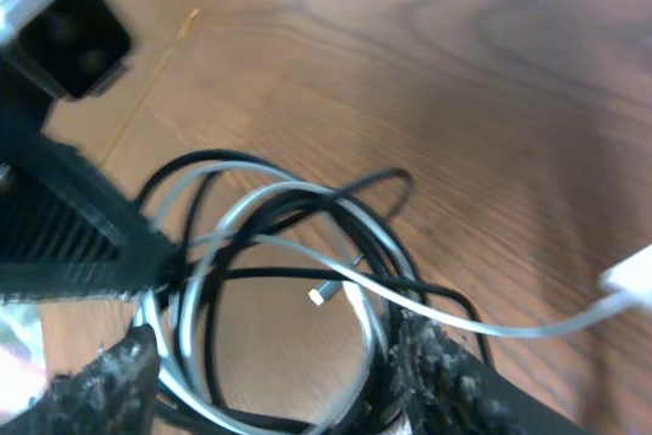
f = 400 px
Q: How far in front of the tool tip does the white plug sit along the tool axis, ignoring sideways offset? Reply in plain English.
A: 11 cm along the approach axis.
Q: Tell me the sideways offset of the white plug relative to the end effector. Reply in plain English.
A: 19 cm to the right, more or less.
